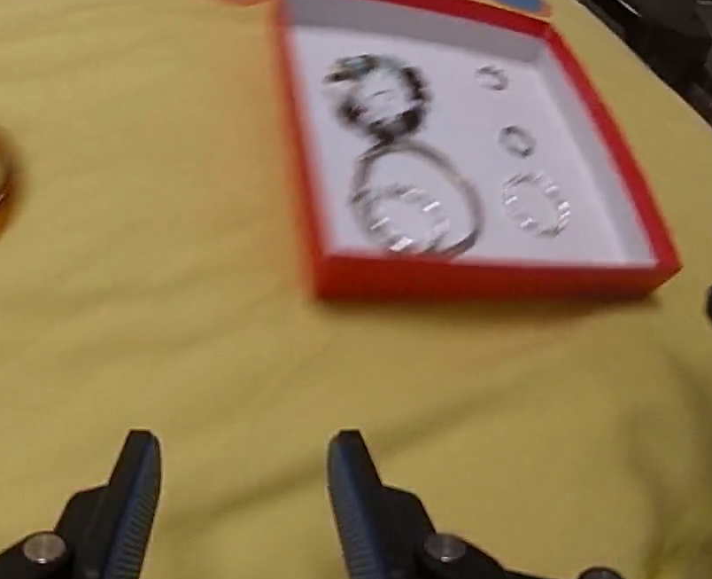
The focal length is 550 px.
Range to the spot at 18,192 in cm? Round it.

Approx. 20 cm

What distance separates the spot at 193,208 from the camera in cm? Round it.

Approx. 22 cm

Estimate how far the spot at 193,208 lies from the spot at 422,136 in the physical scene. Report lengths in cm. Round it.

Approx. 14 cm

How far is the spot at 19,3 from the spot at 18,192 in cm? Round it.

Approx. 16 cm

